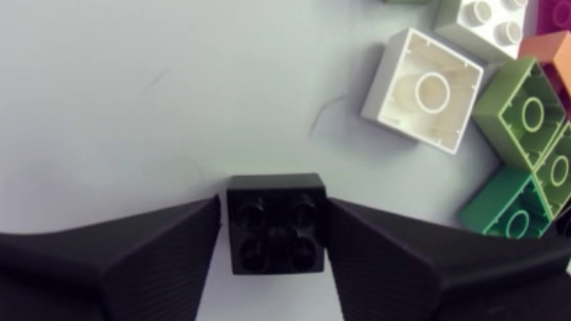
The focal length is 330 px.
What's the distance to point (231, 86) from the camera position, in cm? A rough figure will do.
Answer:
11 centimetres
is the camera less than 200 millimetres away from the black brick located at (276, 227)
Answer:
yes
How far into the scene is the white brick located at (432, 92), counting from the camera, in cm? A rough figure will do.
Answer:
10 centimetres
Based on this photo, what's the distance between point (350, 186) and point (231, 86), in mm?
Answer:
58 millimetres
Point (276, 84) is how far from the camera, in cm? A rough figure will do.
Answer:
11 centimetres
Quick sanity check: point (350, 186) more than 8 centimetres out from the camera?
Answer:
yes
